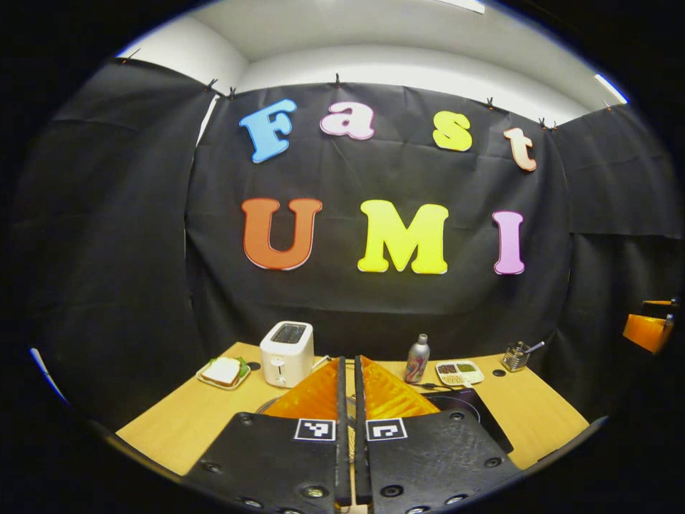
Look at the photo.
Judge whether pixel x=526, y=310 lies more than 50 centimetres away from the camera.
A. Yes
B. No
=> A
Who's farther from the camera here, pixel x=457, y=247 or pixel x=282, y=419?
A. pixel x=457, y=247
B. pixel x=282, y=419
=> A
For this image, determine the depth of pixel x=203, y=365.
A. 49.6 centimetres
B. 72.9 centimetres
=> B
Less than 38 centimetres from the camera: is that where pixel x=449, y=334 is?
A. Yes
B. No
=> B
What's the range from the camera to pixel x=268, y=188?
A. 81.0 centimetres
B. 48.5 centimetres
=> A
